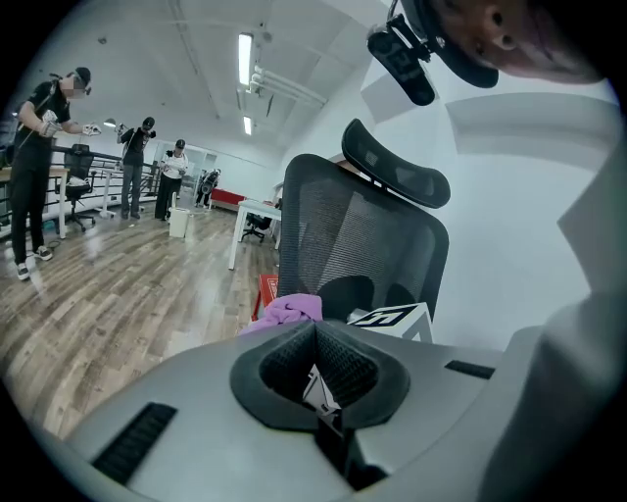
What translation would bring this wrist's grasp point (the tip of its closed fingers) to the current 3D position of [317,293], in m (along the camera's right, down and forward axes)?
(0.002, 0.029, 0.152)

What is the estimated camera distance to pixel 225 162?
384.9cm

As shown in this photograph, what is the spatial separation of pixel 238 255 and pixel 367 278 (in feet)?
6.777

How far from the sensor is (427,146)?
392mm

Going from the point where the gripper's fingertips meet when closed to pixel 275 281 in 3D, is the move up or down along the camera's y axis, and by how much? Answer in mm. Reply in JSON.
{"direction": "down", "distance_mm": 97}

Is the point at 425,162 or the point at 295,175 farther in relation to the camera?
the point at 425,162

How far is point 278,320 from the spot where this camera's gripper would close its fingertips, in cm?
10.2

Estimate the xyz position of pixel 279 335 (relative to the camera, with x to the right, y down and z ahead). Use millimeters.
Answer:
(-19, 51, 78)

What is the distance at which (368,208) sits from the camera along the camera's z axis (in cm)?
33.4

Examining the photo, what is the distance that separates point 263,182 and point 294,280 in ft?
16.111

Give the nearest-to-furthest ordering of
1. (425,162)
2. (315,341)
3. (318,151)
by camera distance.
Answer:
(315,341)
(425,162)
(318,151)

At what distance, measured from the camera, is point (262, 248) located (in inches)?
102.99

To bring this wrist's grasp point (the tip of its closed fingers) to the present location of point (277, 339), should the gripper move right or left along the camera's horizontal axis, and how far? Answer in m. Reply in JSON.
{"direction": "left", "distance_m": 0.027}

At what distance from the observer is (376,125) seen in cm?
66.6

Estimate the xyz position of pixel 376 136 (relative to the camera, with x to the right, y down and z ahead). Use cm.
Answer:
(35.7, -62.1, 66.0)

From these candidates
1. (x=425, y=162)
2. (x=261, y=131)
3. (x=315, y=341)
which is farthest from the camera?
(x=261, y=131)

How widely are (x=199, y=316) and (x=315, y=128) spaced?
2801 mm

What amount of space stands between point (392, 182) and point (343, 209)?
0.536 ft

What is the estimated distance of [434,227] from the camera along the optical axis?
392 millimetres

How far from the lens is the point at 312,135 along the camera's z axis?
82.44 inches

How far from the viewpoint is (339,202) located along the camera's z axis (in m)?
0.306

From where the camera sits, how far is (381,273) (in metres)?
0.319

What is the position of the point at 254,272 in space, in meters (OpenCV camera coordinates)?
(-0.709, 0.286, 1.715)

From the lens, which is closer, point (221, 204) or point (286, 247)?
point (286, 247)

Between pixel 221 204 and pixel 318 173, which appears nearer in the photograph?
pixel 318 173

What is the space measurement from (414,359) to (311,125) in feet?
11.064

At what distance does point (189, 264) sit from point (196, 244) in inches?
23.89
